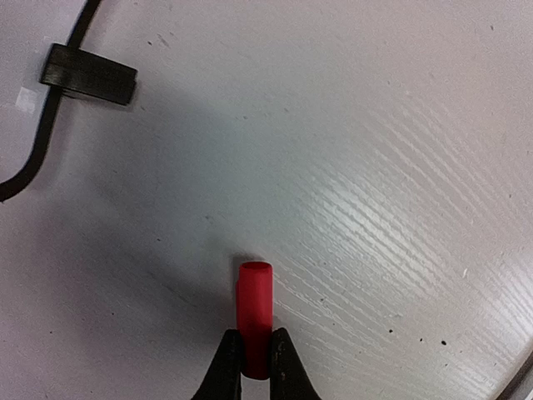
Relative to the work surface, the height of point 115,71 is 0.018 m.
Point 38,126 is 0.023 m above the work surface.
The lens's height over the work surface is 0.095 m.
